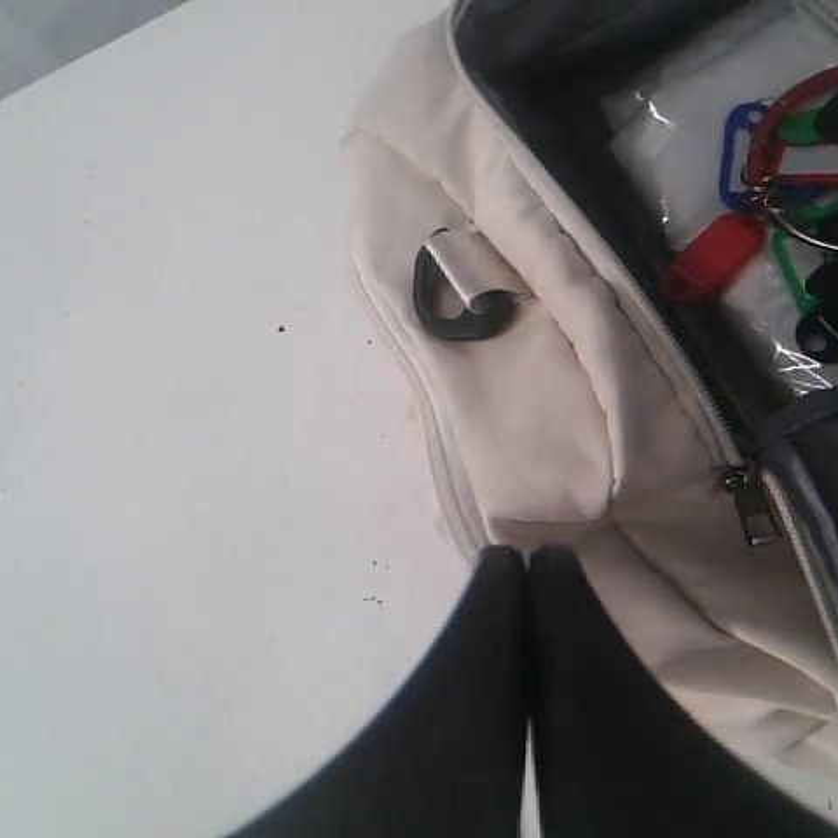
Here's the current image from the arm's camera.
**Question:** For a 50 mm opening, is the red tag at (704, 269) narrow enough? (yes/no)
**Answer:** Yes

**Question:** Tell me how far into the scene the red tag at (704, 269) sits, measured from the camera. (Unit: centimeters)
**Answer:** Approximately 33.6 cm.

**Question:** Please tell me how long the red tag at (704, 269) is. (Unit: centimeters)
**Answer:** It comes to about 4.3 cm.

